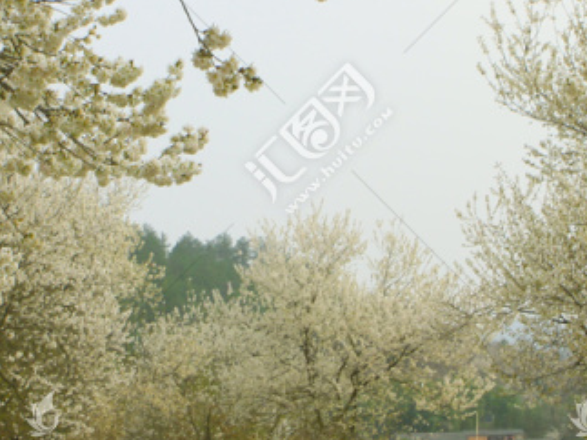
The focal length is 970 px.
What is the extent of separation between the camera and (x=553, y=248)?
36.0 ft

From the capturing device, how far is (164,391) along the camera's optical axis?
29586 mm

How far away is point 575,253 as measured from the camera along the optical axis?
10399 mm

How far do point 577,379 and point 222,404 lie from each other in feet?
65.9

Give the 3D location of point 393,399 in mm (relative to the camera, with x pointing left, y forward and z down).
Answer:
(-2591, 25376, 4556)

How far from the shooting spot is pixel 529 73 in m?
11.2

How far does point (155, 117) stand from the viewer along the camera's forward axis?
3.95 meters

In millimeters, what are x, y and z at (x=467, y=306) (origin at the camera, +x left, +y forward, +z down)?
(-3390, 18909, 1643)

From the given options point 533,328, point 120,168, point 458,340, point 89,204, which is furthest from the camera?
point 458,340

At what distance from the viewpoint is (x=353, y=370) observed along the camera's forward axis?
24640mm

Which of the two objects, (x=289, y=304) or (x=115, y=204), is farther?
(x=289, y=304)

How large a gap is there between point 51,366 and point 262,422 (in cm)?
1435

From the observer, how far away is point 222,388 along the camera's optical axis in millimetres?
29914

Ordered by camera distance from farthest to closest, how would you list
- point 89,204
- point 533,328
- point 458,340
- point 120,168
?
point 458,340, point 89,204, point 533,328, point 120,168

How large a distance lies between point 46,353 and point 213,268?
38.2m

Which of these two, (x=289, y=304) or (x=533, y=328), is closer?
(x=533, y=328)

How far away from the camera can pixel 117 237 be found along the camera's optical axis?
1869 centimetres

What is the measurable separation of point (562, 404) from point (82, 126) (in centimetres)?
1005

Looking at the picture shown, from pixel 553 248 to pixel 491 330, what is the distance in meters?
2.23

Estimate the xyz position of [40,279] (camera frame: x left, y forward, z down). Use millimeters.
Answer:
(3569, 13967, 812)

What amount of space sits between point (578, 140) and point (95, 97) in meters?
8.00

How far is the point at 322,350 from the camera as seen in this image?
25.4 meters

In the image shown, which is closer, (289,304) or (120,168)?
(120,168)
